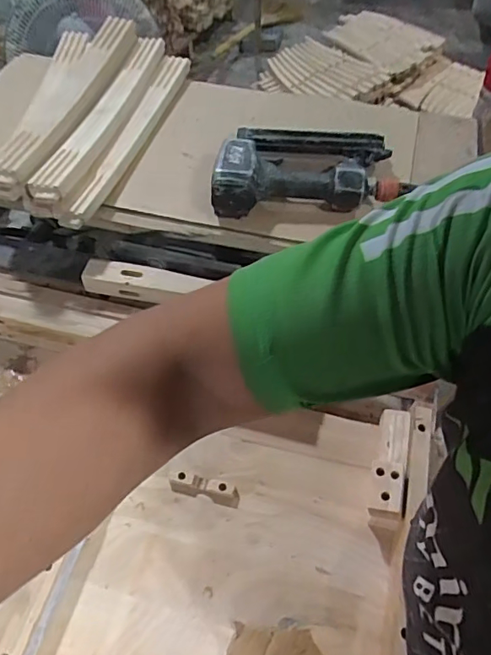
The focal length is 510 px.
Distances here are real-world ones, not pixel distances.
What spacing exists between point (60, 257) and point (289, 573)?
51.7 cm

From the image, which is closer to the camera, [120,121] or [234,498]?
[234,498]

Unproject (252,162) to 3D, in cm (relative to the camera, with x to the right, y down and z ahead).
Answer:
(0.9, -20.7, 64.0)

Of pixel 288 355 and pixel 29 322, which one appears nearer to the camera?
pixel 288 355

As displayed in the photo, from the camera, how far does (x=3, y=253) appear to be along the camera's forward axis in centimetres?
72.9

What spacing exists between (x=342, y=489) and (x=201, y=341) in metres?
0.43

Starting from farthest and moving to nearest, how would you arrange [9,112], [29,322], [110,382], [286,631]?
[9,112]
[29,322]
[286,631]
[110,382]

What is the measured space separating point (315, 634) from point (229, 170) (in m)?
0.54

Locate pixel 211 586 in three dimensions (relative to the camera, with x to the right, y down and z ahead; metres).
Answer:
(-0.038, 0.289, 0.569)

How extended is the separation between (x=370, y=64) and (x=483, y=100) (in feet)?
3.88

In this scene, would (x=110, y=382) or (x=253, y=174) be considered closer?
(x=110, y=382)

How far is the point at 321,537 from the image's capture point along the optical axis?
0.60 m

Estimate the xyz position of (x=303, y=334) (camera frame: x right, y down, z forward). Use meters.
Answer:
(0.029, 0.004, 0.255)

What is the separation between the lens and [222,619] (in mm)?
552

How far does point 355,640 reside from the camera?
21.13 inches

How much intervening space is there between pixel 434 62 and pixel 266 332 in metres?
2.64

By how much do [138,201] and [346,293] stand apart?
0.49 meters

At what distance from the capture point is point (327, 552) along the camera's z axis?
586 mm

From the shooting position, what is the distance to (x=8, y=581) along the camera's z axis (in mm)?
224

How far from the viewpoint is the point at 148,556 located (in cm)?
57.6

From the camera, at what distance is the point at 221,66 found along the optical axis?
8.389 feet

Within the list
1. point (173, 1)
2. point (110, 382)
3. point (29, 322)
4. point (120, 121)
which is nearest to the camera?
point (110, 382)

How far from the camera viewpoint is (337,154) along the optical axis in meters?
0.71
